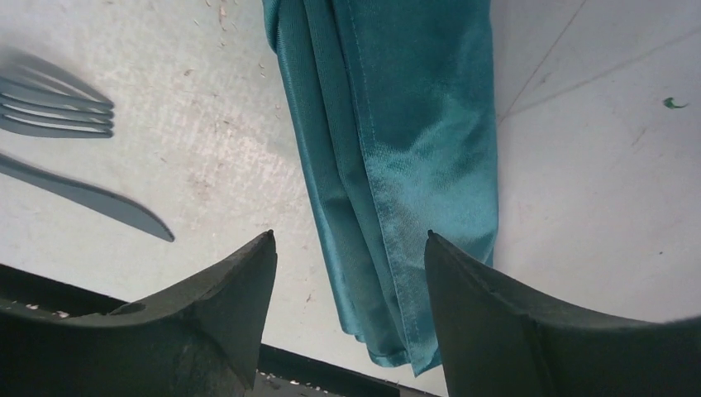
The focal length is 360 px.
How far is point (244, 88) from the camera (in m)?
0.156
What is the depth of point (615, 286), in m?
0.227
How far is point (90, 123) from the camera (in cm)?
16.0
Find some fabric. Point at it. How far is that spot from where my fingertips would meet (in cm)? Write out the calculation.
Where the fingertips would meet: pixel (349, 239), depth ≈ 14.9 cm
Fabric: pixel (385, 61), depth ≈ 14.0 cm
Forward = object depth - fingertip depth = 14.0 - 14.9 = -0.9 cm
Right of the fingertips ≈ 1.4 cm
Down from the fingertips ≈ -7.1 cm
Distance = √(forward² + right² + down²) = √((-0.9)² + 1.4² + (-7.1)²) = 7.3 cm
